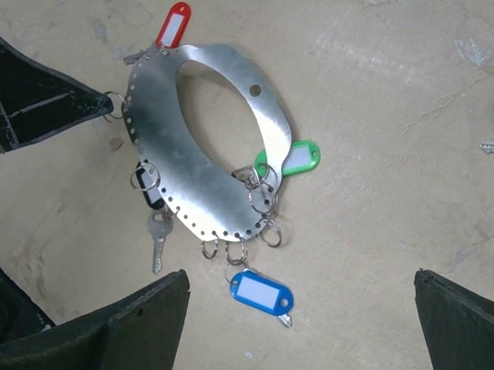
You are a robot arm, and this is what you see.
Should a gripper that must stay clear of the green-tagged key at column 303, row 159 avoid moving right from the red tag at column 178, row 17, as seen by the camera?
Yes.
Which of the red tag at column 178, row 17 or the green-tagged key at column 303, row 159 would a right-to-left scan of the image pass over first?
The green-tagged key.
